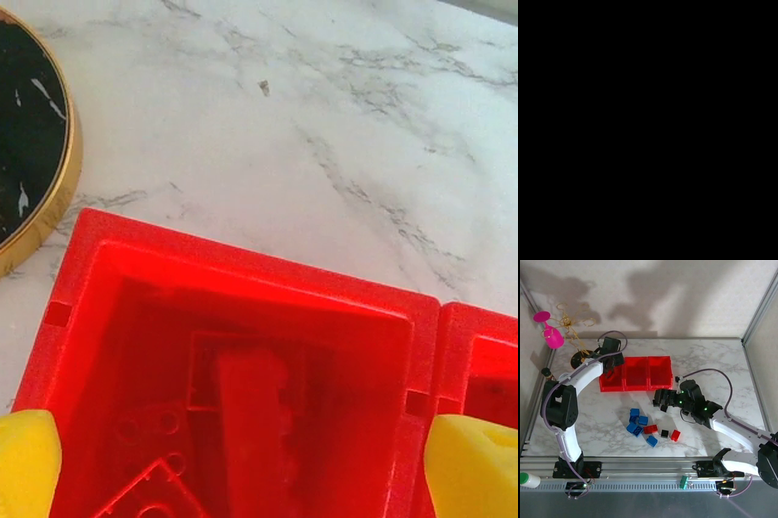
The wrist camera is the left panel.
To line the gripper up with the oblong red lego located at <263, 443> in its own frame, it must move 7.1 cm down.
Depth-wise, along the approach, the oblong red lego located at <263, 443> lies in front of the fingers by 6.4 cm.
